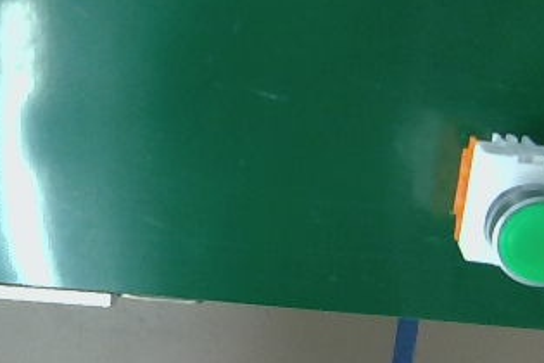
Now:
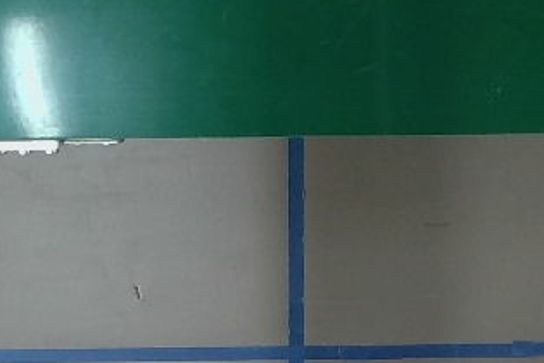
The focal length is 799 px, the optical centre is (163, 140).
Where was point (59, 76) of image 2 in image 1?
[126, 211]
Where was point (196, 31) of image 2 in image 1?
[328, 169]
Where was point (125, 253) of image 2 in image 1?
out of view
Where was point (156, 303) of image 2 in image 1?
out of view
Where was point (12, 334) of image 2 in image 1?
out of view
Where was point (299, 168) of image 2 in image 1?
[412, 322]
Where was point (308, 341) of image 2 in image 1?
out of view
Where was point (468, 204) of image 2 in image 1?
out of view
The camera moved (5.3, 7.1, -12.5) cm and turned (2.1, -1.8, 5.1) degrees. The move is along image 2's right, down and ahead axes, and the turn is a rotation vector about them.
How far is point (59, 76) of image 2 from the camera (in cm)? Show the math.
Match in image 1: (126, 211)
Lens distortion: small
Without the rotation = (126, 211) rotated by (-2.1, 1.8, -5.1) degrees = (159, 242)
Disparity in y = 242 − 76 = 166 px
Pixels from centre = 242 − 140 = 102 px
Depth = (focal length × move down − pixels from centre × move ahead) / disparity = (799 × 7.1 − 102 × (-12.5)) / 166 = (5672.9 − (-1275)) / 166 = 6947.9 / 166 = 41.9 cm
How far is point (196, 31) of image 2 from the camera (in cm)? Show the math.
Match in image 1: (328, 169)
Lens distortion: small
Without the rotation = (328, 169) rotated by (-2.1, 1.8, -5.1) degrees = (358, 183)
Disparity in x = 358 − 196 = 162 px
Pixels from centre = 358 − 163 = 195 px
Depth = (focal length × move right − pixels from centre × move ahead) / disparity = (799 × 5.3 − 195 × (-12.5)) / 162 = (4234.7 − (-2437.5)) / 162 = 6672.2 / 162 = 41.2 cm
